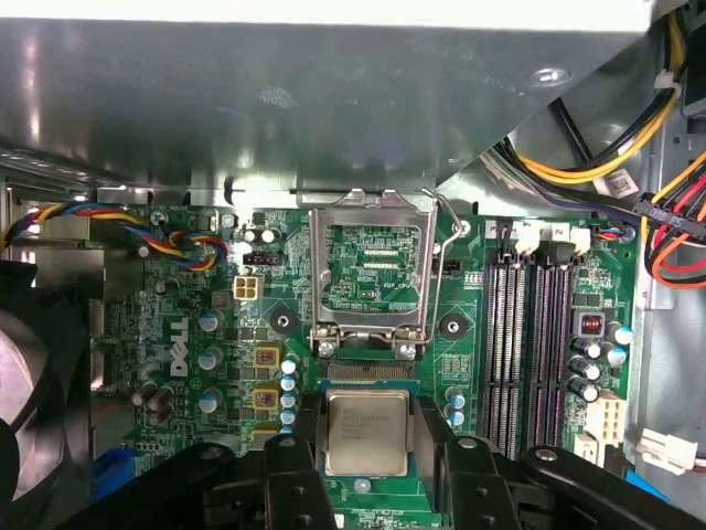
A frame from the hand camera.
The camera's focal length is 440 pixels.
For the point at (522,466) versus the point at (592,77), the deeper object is the point at (592,77).
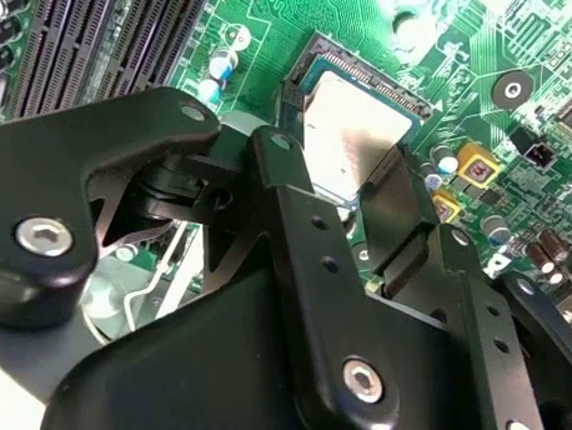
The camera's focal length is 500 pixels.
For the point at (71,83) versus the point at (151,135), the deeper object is the point at (71,83).
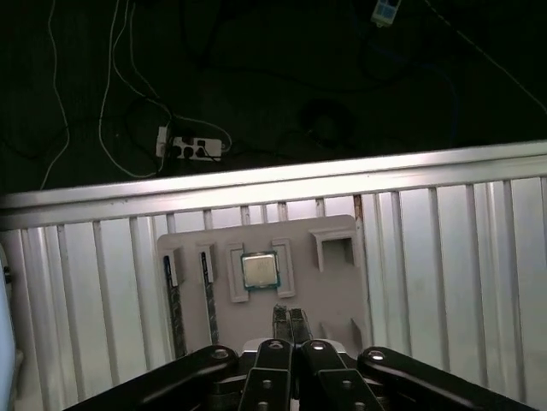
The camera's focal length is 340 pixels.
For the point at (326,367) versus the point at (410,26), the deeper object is the point at (410,26).
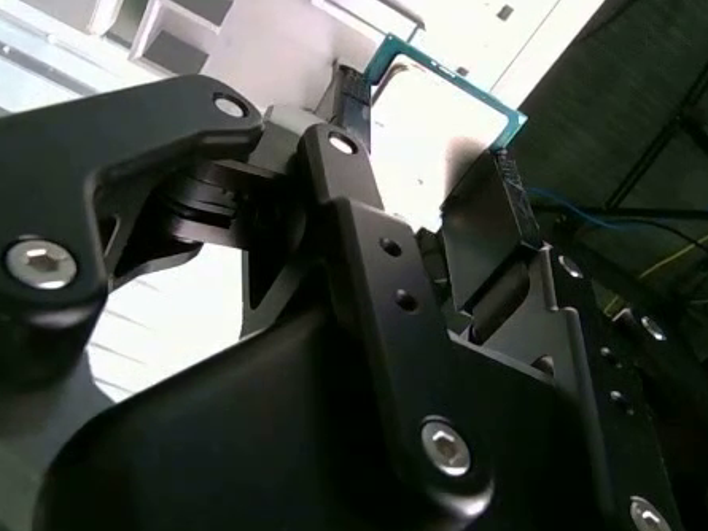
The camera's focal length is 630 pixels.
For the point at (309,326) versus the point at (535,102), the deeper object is the point at (535,102).
